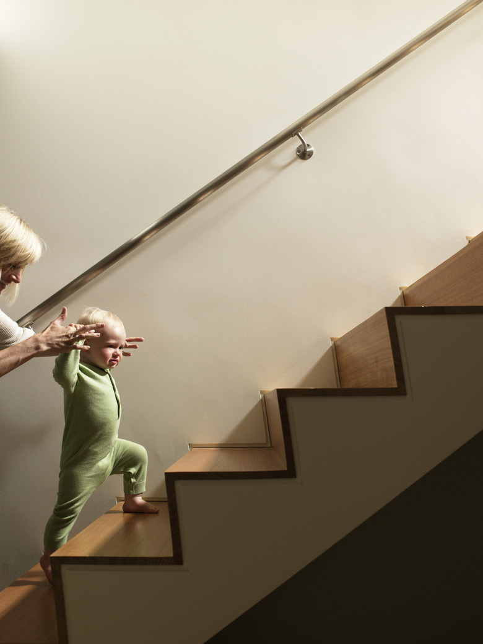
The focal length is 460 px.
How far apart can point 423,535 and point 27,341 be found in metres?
1.11

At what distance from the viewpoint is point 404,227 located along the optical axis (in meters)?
1.44

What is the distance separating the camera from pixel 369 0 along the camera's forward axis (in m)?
1.54

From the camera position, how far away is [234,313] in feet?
4.52

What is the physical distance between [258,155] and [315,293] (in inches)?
17.5

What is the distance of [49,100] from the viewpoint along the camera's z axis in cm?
148

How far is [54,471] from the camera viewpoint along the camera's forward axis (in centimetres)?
129

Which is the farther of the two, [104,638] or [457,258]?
[457,258]

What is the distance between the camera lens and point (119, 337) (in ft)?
3.79

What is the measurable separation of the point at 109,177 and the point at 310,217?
638 millimetres

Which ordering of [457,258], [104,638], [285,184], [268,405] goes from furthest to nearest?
[285,184], [268,405], [457,258], [104,638]

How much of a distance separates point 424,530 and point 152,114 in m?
1.47

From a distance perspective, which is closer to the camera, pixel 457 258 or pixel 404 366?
pixel 404 366

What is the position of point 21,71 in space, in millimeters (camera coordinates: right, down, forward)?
(-713, -810, 1495)

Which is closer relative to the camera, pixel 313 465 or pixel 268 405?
pixel 313 465

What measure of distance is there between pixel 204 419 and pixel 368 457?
62 centimetres

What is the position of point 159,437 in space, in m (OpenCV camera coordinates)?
(-0.23, 0.33, 1.31)

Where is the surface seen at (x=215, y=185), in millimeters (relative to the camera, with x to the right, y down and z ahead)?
(-76, -405, 1367)

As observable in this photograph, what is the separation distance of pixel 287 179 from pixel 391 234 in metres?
0.37

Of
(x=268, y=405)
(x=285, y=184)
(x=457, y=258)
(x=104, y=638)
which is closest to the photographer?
(x=104, y=638)

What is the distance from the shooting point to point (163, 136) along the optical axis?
1.46 m

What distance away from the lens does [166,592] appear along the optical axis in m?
0.77

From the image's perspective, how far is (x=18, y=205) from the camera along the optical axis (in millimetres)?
1424
